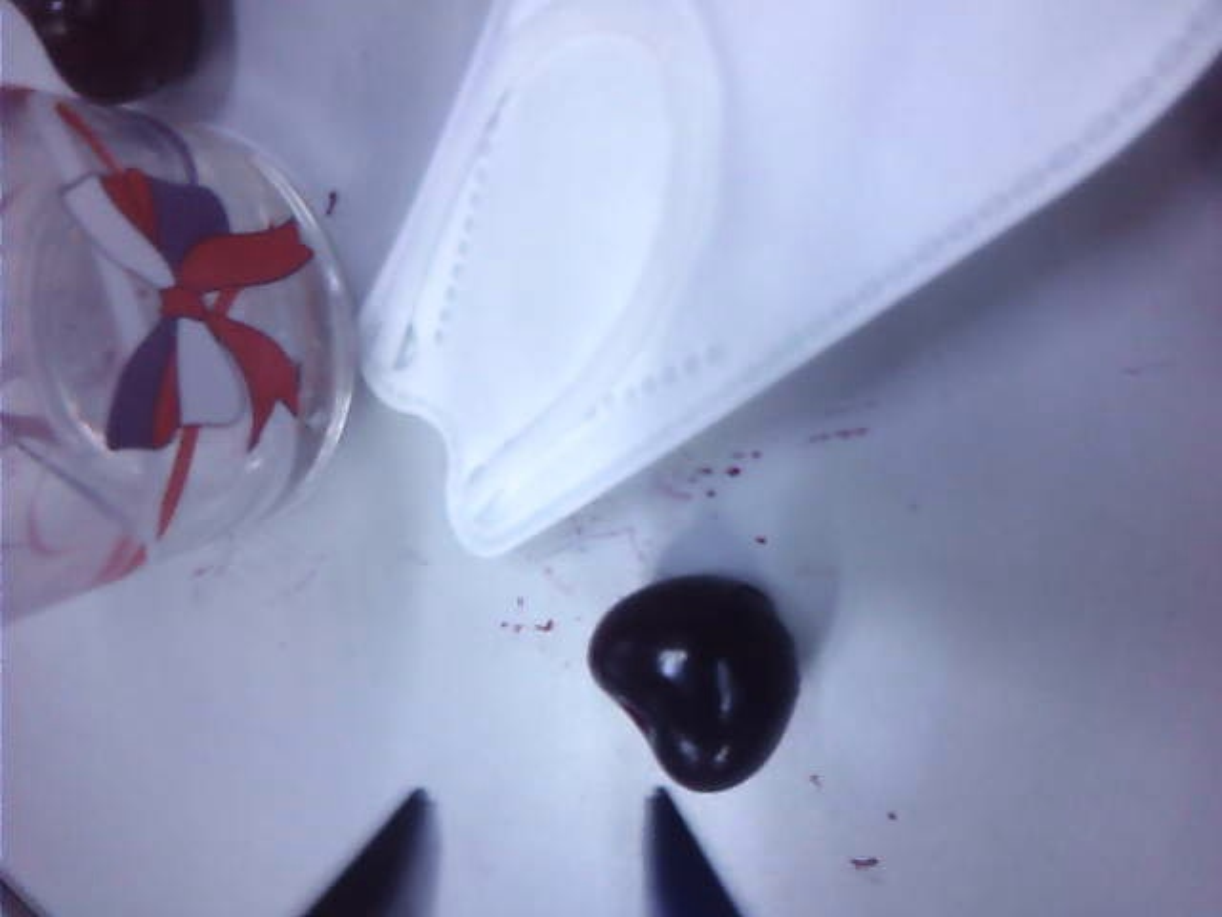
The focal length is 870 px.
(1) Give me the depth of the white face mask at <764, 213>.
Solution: 0.100 metres
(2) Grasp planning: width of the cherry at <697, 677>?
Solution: 0.025 metres
